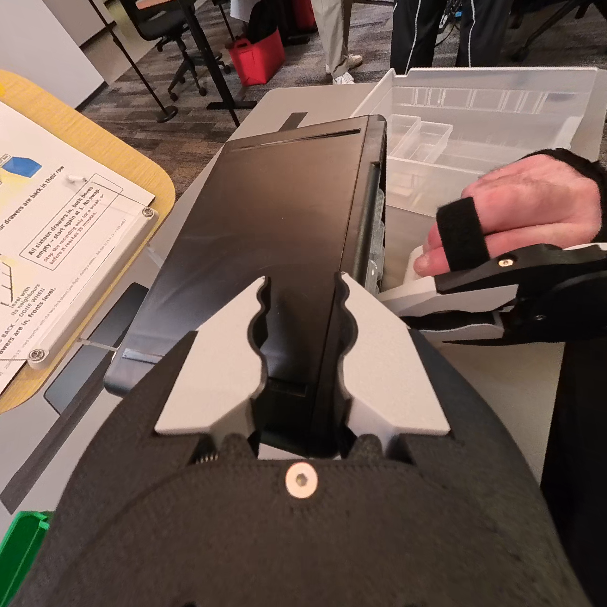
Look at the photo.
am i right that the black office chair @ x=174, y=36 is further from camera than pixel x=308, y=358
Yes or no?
Yes
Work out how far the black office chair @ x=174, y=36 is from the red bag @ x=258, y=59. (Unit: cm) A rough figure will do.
91 cm
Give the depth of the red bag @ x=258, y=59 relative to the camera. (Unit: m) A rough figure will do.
2.16 m
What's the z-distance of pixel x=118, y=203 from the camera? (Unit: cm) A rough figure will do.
32 cm
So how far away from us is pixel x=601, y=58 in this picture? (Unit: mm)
1373 mm
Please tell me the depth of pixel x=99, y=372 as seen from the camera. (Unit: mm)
453 mm
